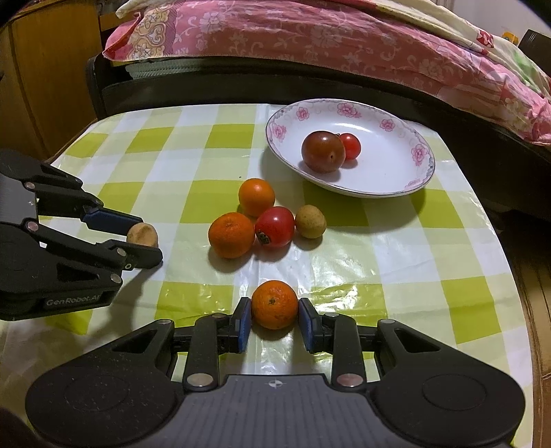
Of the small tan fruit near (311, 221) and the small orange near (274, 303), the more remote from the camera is the small tan fruit.
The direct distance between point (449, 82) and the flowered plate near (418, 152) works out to 0.169 m.
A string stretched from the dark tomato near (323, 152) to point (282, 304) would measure 0.147 m.
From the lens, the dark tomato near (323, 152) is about 0.218 m away.
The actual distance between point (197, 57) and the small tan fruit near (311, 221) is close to 0.325 m.
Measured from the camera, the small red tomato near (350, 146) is 0.238 m away.
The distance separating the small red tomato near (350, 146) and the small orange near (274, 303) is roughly 0.183 m.
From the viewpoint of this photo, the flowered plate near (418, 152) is 0.245 m away.
